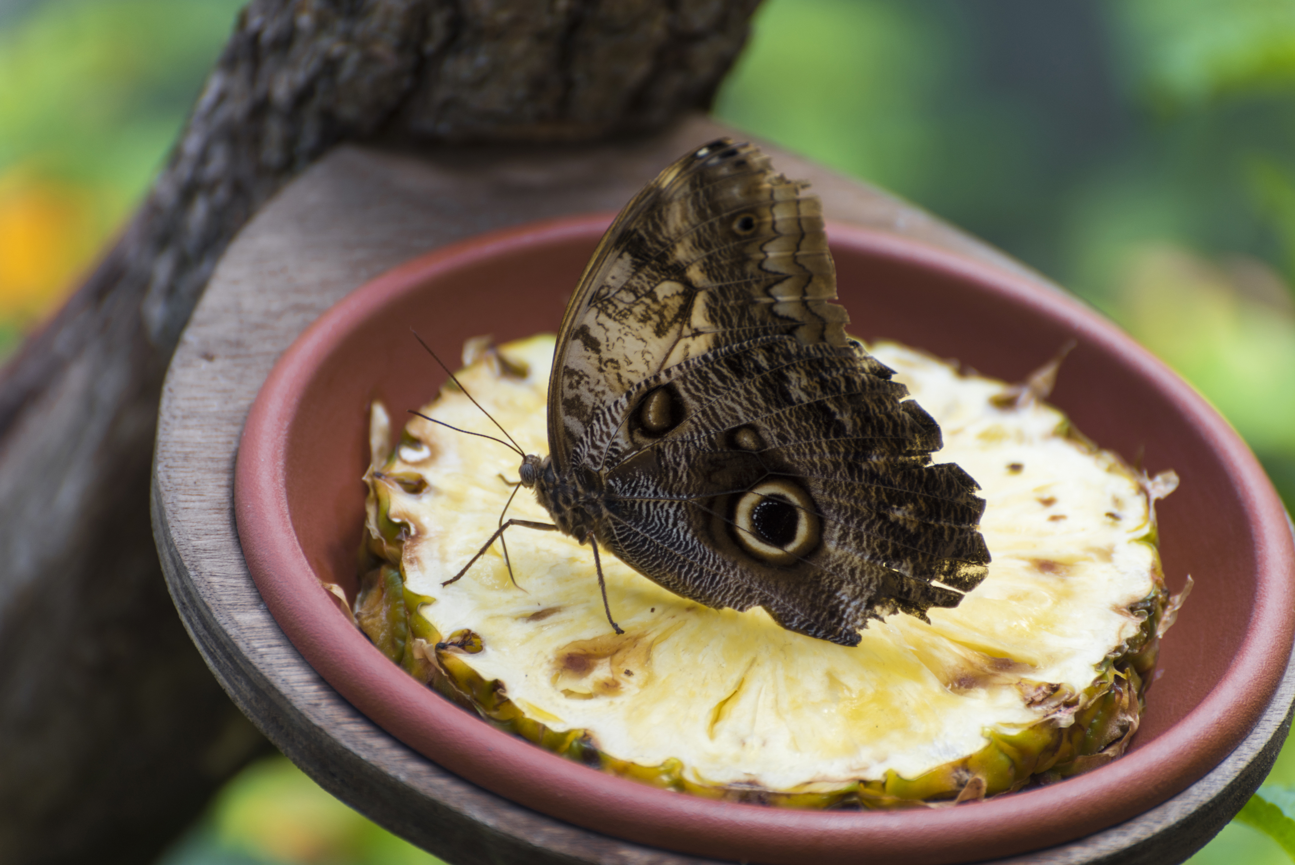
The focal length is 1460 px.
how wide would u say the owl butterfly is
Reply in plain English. 0.071 m
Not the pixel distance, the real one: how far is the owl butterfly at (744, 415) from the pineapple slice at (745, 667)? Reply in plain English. Straight line: 0.038 m.
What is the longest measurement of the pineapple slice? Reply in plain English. Looks like 0.120 m.
